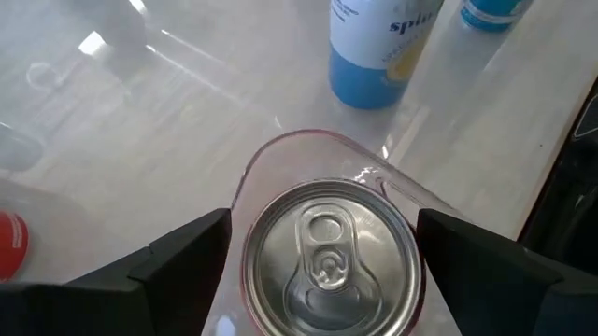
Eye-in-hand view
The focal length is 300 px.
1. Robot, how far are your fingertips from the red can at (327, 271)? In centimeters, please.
2.2 cm
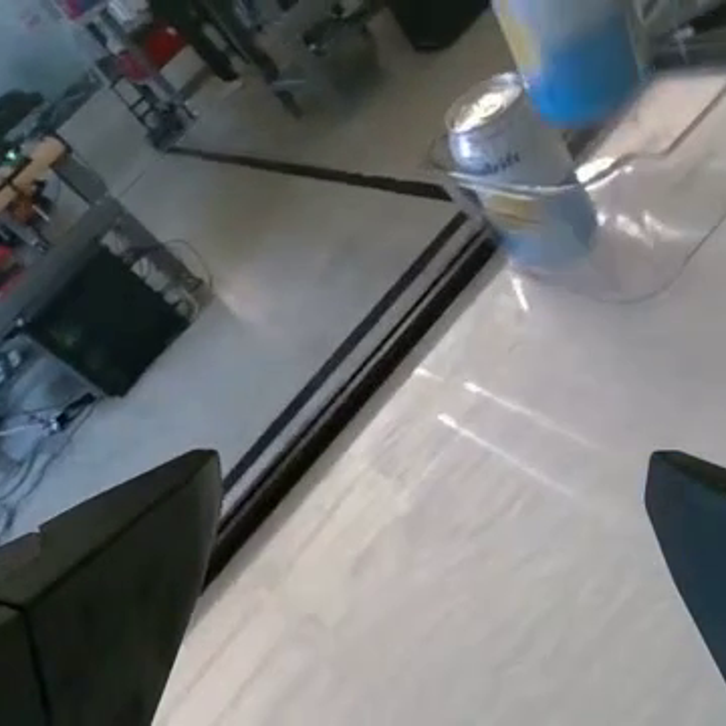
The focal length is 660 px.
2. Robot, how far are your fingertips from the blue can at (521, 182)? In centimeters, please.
34.0 cm
